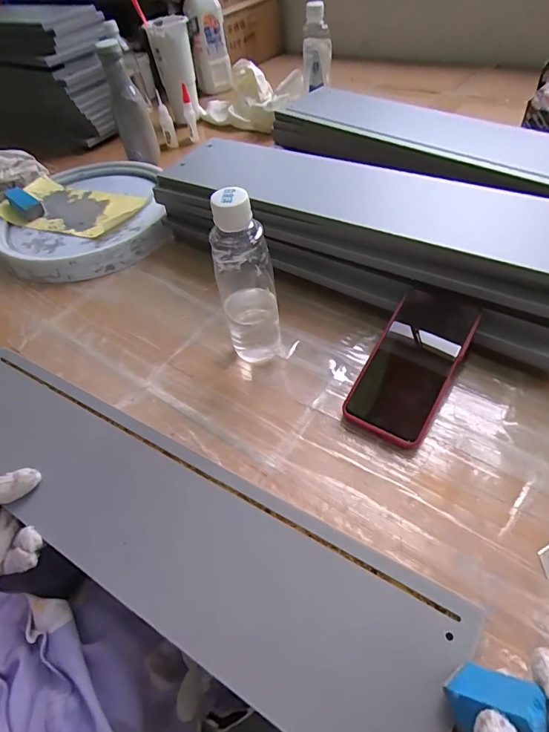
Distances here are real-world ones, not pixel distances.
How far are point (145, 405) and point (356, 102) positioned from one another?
0.681 metres

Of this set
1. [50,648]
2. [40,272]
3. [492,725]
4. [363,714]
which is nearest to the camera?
[492,725]

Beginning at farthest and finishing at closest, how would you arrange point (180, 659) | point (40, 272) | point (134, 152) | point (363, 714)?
point (134, 152), point (40, 272), point (180, 659), point (363, 714)

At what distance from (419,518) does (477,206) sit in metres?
0.403

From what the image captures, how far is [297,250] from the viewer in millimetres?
517

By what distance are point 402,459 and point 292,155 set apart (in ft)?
1.472

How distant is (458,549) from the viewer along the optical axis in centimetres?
33.4

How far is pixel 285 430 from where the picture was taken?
41.9 cm

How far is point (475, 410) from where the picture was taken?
40.8cm

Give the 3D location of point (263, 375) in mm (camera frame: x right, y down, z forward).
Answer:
(-13, 10, 468)

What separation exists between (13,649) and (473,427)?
1.539 feet

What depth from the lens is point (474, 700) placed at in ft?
0.788

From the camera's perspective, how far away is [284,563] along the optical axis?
33.1cm

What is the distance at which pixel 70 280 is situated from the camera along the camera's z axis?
1.987 ft

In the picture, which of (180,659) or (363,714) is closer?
(363,714)

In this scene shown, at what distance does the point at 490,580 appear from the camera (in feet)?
1.046

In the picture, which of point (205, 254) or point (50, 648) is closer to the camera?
point (50, 648)

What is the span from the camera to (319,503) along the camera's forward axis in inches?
14.46

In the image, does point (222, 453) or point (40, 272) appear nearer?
point (222, 453)

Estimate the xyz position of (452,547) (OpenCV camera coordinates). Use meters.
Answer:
(0.143, 0.146, 0.335)

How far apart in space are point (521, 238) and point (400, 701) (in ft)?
1.709

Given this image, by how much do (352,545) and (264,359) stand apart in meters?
0.223

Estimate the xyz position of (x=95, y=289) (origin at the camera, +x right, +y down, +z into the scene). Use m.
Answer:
(-0.255, -0.108, 0.594)
